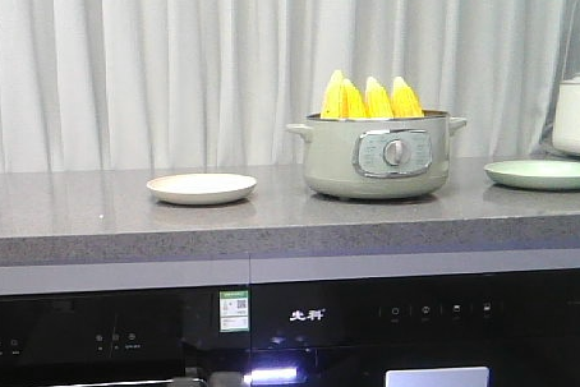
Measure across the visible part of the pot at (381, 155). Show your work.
True size ≈ 22.9 cm
Edges: (304, 158), (448, 153)
Size in pixels = √((448 - 304)² + (158 - 153)²) = 144 px
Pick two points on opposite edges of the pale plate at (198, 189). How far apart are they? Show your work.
True size ≈ 17.2 cm
Edges: (151, 191), (253, 187)
Size in pixels = √((253 - 151)² + (191 - 187)²) = 102 px
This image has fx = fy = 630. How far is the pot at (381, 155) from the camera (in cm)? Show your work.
Depth = focal length × true size / size in pixels = 630 × 22.9 / 144 = 100.2 cm
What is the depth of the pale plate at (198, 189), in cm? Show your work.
Depth = focal length × true size / size in pixels = 630 × 17.2 / 102 = 106.2 cm
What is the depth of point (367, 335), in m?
0.977
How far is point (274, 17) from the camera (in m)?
1.416
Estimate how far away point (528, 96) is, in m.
1.501
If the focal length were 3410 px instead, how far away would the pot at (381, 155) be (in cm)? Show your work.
Depth = focal length × true size / size in pixels = 3410 × 22.9 / 144 = 542.3 cm
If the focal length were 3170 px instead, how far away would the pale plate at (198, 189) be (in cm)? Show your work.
Depth = focal length × true size / size in pixels = 3170 × 17.2 / 102 = 534.5 cm
